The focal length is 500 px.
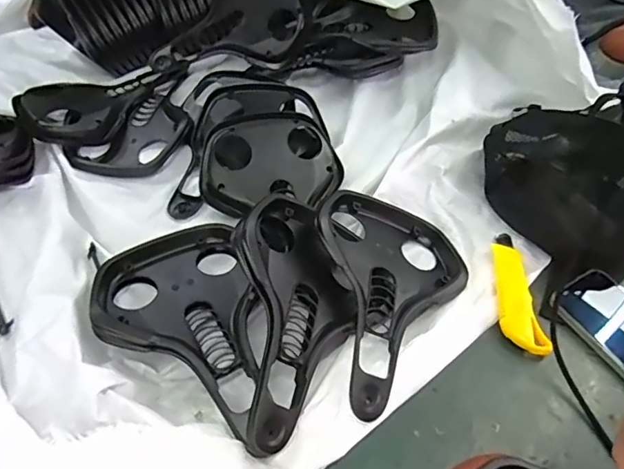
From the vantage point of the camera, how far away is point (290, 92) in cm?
66.7

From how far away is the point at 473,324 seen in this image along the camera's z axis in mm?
514

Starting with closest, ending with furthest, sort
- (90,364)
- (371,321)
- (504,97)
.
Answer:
1. (90,364)
2. (371,321)
3. (504,97)

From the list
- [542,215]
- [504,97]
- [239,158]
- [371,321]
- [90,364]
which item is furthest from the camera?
[504,97]

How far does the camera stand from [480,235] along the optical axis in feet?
1.954

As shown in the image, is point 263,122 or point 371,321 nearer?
point 371,321

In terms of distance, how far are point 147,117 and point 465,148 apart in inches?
17.60

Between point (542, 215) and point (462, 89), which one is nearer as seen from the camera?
point (542, 215)

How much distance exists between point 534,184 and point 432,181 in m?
0.119

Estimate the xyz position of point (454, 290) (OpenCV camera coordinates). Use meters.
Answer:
(0.151, 0.059, 0.527)

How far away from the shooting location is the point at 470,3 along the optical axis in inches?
28.44

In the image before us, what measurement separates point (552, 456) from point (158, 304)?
1.274 ft

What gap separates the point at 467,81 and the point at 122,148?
48.4 centimetres

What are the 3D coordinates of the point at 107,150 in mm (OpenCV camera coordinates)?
(-281, -115, 683)

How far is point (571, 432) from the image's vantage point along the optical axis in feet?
1.492

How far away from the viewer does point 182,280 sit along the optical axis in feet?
1.703

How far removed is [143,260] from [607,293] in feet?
1.637

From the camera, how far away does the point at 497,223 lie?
0.603 meters

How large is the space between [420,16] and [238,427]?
0.627 metres

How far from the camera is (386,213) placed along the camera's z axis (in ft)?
1.919

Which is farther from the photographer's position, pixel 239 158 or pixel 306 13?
pixel 306 13

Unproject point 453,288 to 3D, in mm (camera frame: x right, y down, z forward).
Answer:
(150, 57, 527)

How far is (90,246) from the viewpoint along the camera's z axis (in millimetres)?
561
